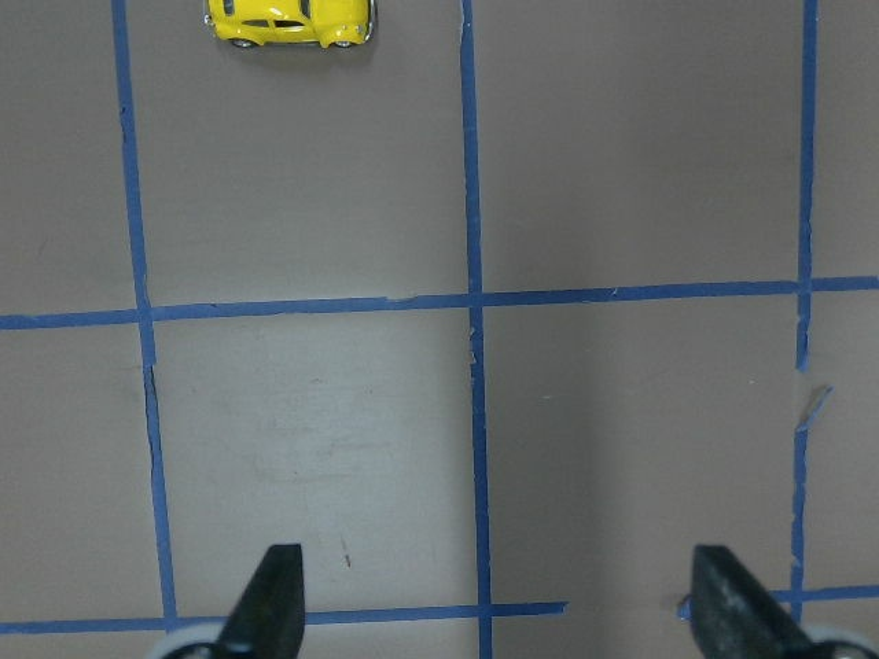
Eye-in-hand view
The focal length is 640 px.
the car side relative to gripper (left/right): Left.
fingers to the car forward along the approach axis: 11.3 in.
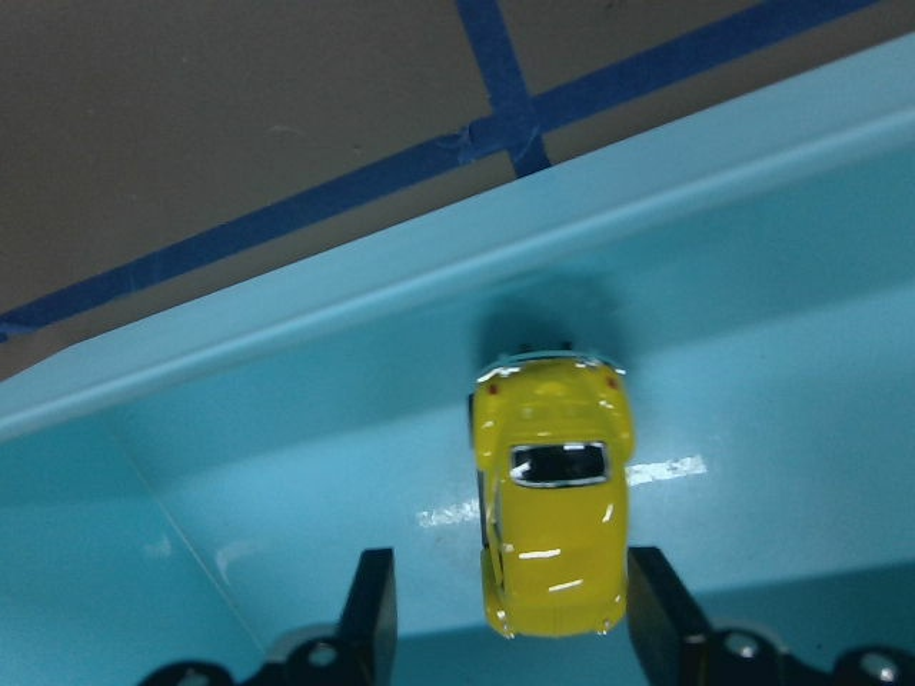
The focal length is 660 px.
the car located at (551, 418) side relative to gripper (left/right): Right.
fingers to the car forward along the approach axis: 0.4 in.
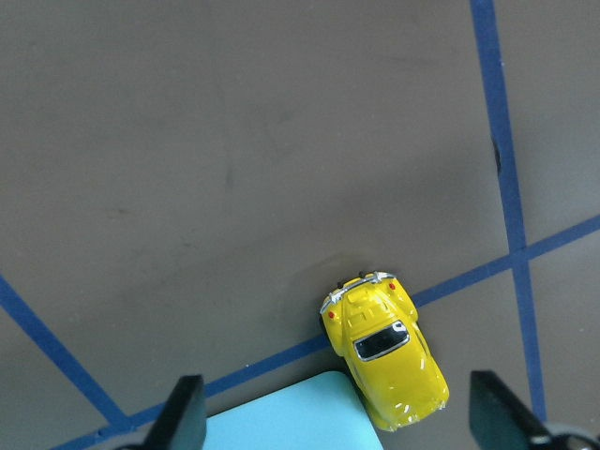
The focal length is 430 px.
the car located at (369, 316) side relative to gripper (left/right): Right.
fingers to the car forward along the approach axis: 2.0 in.
